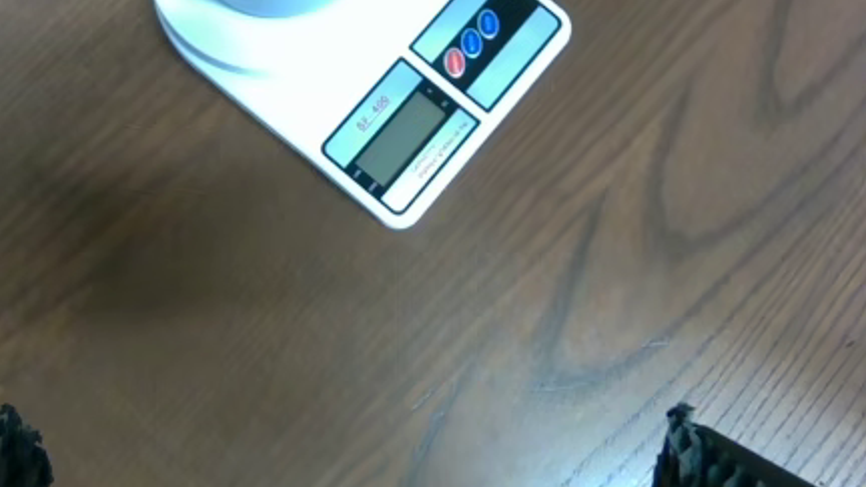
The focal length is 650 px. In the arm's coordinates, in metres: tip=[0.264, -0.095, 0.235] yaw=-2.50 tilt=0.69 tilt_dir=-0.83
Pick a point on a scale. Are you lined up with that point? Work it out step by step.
Scale: pixel (381, 79)
Going straight down, the gripper lands at: (386, 407)
Error right in the picture ~ -0.002 m
Error up in the picture ~ 0.168 m
Picture right, in the arm's axes = (cos(yaw), sin(yaw)) = (cos(-2.50), sin(-2.50)) = (-0.801, -0.598)
Picture up, in the arm's axes = (-sin(yaw), cos(yaw)) = (0.598, -0.801)
Move = error right * picture right + error up * picture up = -0.002 * (-0.801, -0.598) + 0.168 * (0.598, -0.801) = (0.102, -0.133) m
New position = tip + move = (0.264, -0.095) + (0.102, -0.133) = (0.366, -0.228) m
Distance to move = sqrt(0.102**2 + (-0.133)**2) = 0.168 m
Lined up (within 0.02 m)? 0.168 >= 0.02, so no
